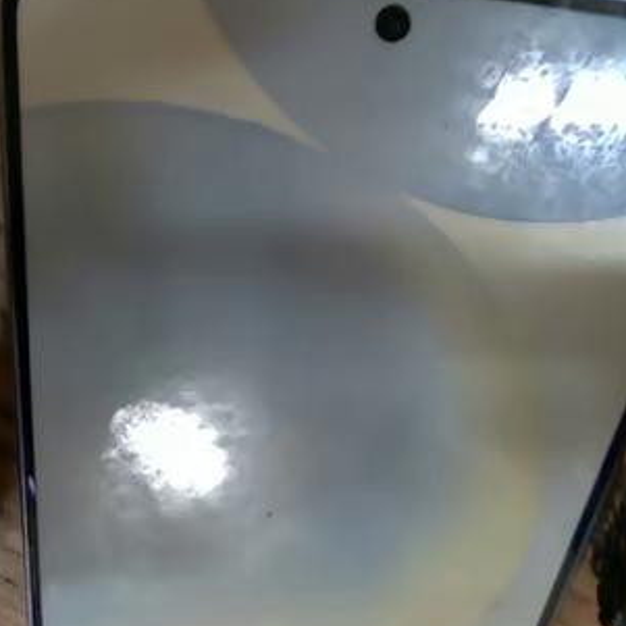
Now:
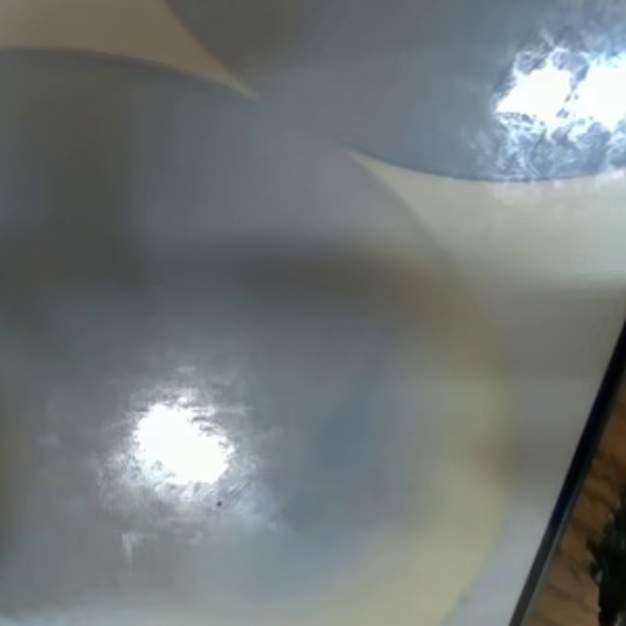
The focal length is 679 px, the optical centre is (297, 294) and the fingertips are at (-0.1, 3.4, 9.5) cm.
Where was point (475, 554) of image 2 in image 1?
[507, 549]
